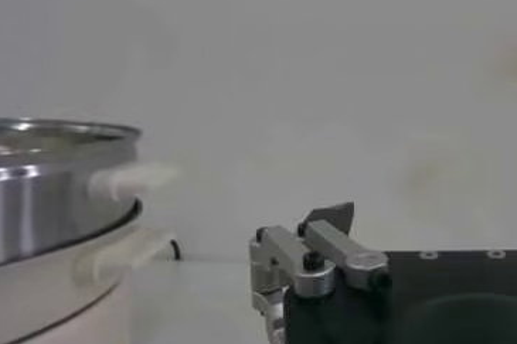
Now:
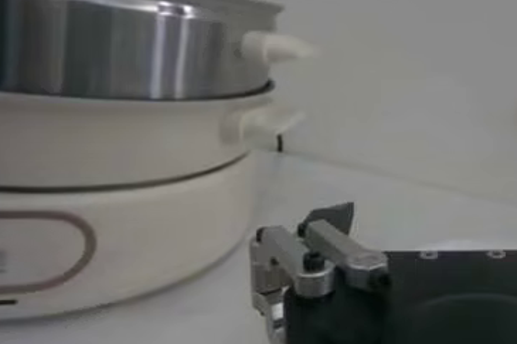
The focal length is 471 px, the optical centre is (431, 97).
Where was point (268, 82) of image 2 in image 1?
[134, 207]
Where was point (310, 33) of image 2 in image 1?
[198, 135]
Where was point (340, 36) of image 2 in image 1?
[228, 134]
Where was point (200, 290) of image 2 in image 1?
out of view
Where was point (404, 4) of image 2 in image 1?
[286, 96]
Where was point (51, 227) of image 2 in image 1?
out of view
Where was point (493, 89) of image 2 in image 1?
[383, 162]
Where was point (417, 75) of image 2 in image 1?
[308, 160]
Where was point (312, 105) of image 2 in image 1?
[208, 206]
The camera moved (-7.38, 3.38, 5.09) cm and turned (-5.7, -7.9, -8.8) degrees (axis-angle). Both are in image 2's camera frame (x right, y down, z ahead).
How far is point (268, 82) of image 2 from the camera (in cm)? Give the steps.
In image 1: (134, 207)
Lens distortion: small
With the camera's turn undone = (134, 207) rotated by (5.7, 7.9, 8.8) degrees = (212, 115)
Parallax in x = 212 - 268 = -56 px
Pixels from centre = 212 - 431 = -219 px
Depth = (focal length * move right - pixels from centre * move ahead) / parallax = (471 * (-7.38) - (-219) * 5.09) / (-56) = (-3475.98 - (-1114.71)) / (-56) = -2361.27 / (-56) = 42.2 cm
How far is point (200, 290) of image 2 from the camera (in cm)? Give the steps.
In image 1: out of view, so can't triangulate
Estimated depth ≈ 36.2 cm
